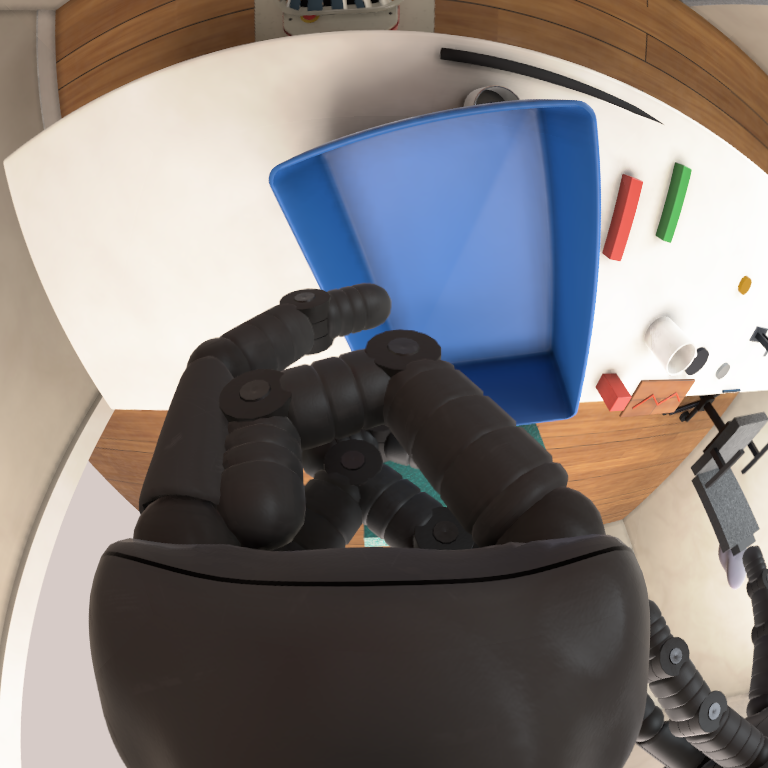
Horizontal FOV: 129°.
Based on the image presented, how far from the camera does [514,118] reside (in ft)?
0.841

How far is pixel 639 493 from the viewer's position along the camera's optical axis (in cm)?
290.2

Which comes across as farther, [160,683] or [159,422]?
[159,422]

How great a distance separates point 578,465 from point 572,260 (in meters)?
2.481

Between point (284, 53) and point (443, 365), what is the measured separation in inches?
16.32

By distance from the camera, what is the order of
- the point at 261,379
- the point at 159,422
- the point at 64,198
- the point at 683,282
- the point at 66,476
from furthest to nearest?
the point at 159,422
the point at 66,476
the point at 683,282
the point at 64,198
the point at 261,379

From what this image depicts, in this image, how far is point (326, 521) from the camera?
8.2 centimetres

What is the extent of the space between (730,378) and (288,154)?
46.44 inches

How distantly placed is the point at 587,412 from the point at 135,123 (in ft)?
7.489

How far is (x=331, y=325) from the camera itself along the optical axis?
0.337 feet

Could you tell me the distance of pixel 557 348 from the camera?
45.1cm

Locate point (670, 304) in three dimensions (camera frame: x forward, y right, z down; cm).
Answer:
(47.2, 54.1, -15.0)

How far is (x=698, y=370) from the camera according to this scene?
581 mm

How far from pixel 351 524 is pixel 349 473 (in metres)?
0.015

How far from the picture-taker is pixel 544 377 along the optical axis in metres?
0.466

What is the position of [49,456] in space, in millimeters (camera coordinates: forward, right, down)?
(805, -1233, 267)

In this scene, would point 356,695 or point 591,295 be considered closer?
point 356,695

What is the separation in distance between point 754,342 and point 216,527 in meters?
1.154

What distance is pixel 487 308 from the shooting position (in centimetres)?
44.7

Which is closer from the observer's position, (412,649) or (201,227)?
(412,649)

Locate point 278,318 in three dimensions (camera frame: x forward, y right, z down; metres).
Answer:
(0.091, -0.030, -0.018)

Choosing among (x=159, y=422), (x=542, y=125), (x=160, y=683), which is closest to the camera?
(x=160, y=683)

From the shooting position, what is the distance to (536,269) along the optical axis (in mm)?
389
